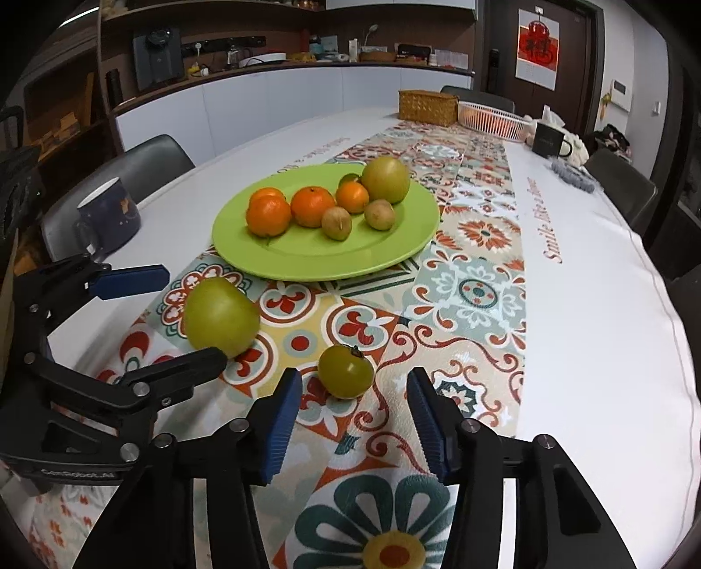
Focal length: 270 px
Between the patterned tabletop seen at (473, 289) and the small green persimmon seen at (345, 371), the one closer to the camera is the small green persimmon.
By my estimate, the point at (171, 322) is 177 mm from the camera.
The point at (401, 503) appears at a camera distance of 102 mm.
The picture puts the point at (256, 370) at a depth of 153 mm.
From the lens, the point at (270, 80) is about 968 mm away.
